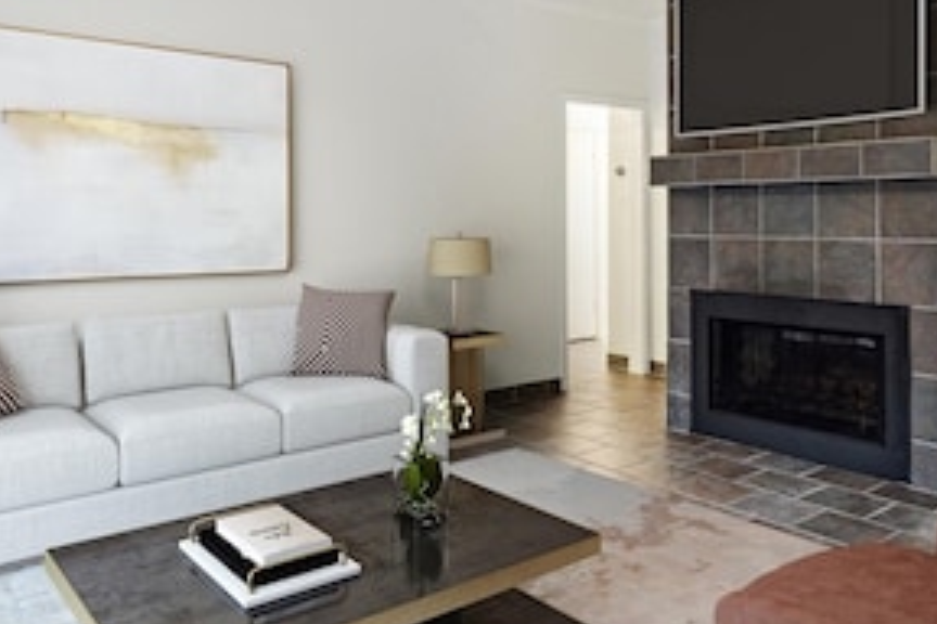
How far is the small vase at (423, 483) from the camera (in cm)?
255.7
